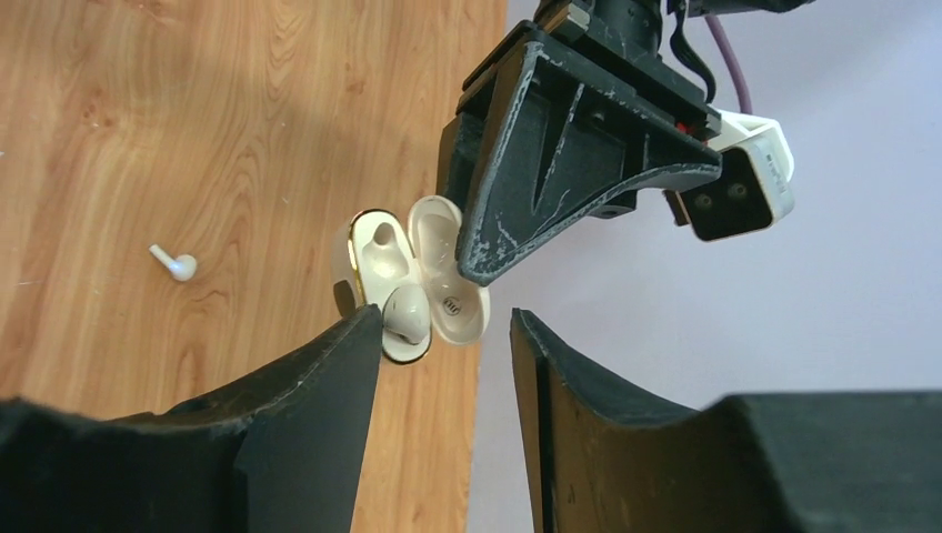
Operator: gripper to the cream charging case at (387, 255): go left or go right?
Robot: Left.
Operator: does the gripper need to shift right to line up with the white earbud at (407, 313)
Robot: No.
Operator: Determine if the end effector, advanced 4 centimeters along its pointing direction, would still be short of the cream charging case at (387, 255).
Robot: No.
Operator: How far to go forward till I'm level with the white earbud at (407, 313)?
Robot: 0.7 centimeters.
